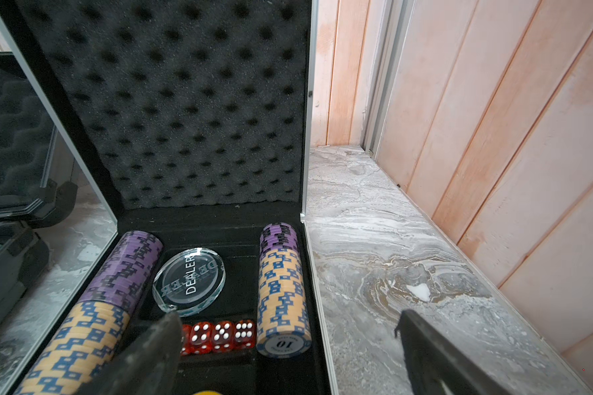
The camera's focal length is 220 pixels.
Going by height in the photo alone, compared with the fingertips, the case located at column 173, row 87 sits higher.
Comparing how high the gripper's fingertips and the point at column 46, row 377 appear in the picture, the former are higher.
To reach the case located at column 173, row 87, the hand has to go left.
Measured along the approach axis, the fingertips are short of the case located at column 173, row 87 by 13.9 cm.
